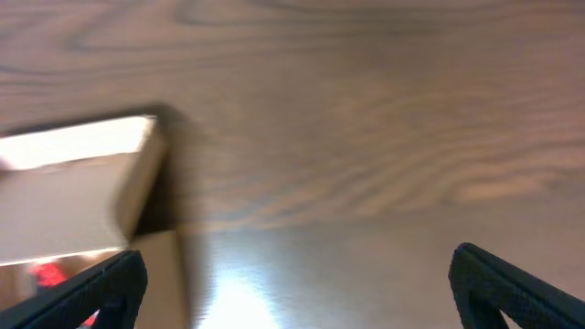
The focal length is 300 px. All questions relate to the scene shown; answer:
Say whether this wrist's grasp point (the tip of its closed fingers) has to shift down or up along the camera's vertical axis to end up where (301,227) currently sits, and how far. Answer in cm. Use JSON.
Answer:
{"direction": "down", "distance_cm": 3.6}

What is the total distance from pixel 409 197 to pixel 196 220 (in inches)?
9.44

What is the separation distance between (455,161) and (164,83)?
0.34 meters

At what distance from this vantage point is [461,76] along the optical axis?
33.2cm

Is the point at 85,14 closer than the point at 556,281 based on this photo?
No

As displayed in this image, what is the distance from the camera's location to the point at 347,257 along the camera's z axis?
0.33m

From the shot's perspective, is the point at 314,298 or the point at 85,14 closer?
the point at 314,298

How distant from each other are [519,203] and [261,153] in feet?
0.95

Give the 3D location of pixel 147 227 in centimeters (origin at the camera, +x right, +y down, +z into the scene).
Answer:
(-16.3, 7.3, 33.8)

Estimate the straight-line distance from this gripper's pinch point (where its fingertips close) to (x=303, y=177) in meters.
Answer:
0.24

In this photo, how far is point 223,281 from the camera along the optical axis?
13.04 inches

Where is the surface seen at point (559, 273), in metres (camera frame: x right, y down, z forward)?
(0.291, 0.119, 0.318)

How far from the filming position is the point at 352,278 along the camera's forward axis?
32.6 cm

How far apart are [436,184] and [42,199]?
0.41 metres

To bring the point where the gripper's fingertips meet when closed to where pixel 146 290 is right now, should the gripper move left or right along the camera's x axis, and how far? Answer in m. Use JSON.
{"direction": "left", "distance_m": 0.042}

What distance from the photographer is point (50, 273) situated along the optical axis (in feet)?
1.02

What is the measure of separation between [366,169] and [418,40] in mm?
159

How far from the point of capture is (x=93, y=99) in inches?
13.65

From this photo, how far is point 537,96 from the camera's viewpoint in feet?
1.07

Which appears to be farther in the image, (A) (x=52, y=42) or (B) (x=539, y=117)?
(A) (x=52, y=42)

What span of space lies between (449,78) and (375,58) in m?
0.09

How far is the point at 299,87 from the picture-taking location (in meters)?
0.34

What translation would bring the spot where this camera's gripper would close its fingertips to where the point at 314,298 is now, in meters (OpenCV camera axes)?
(0.028, 0.114, 0.231)

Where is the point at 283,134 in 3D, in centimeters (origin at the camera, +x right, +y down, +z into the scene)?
(-0.7, -3.2, 33.6)

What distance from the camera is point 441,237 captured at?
0.32 meters
